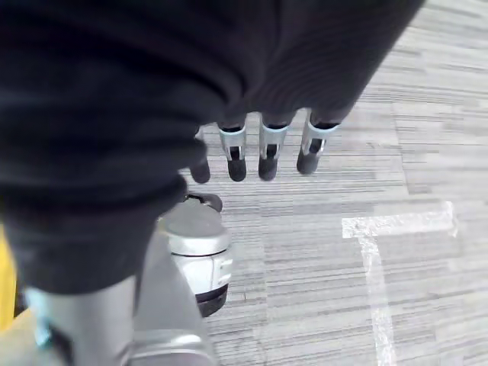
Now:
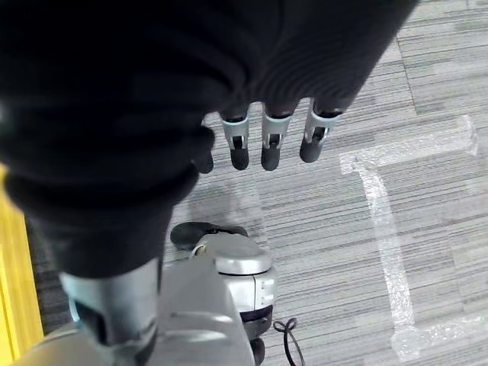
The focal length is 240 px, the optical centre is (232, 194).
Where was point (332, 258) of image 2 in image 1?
[328, 323]
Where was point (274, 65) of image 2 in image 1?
on the gripper
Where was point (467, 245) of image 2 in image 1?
[447, 321]
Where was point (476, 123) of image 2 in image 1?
[456, 209]
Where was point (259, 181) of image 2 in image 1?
[265, 233]
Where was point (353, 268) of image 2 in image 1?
[347, 336]
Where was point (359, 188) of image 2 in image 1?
[357, 254]
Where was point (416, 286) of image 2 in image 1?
[403, 358]
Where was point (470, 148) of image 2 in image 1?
[451, 230]
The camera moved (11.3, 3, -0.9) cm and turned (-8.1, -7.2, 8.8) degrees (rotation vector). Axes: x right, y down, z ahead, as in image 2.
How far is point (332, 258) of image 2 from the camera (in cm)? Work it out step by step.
Same point in image 1: (328, 323)
Lens distortion: small
With the camera's turn undone = (328, 323) rotated by (8.1, 7.2, -8.8) degrees = (374, 271)
Disparity in x = 374 - 332 = 42 px
Pixels from centre = 374 - 232 = 142 px
Depth = (focal length × move right - pixels from centre × move ahead) / disparity = (240 × 11.3 - 142 × (-0.9)) / 42 = (2712 - (-127.8)) / 42 = 2839.8 / 42 = 67.6 cm
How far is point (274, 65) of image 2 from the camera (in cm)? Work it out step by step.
Same point in image 1: it moves with the camera, so can't triangulate
Estimated depth ≈ 7.4 cm
